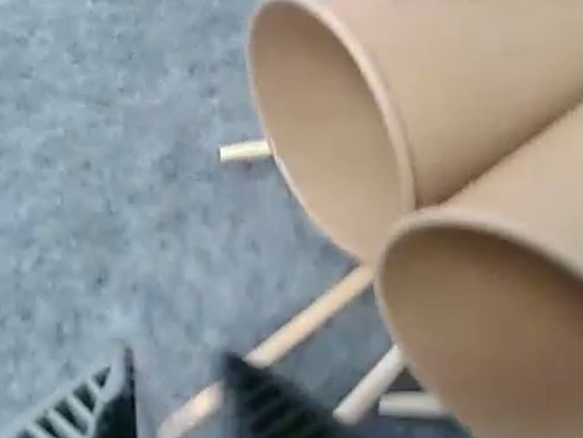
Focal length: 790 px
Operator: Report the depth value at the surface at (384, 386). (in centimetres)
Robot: ~19.5cm
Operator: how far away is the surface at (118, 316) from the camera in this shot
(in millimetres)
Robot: ~206mm
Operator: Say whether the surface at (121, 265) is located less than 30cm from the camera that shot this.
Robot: yes
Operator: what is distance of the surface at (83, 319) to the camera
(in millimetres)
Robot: ~205mm
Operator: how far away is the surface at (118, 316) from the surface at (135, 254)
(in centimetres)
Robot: ~1.9cm
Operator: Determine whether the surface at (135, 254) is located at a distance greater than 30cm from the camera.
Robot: no
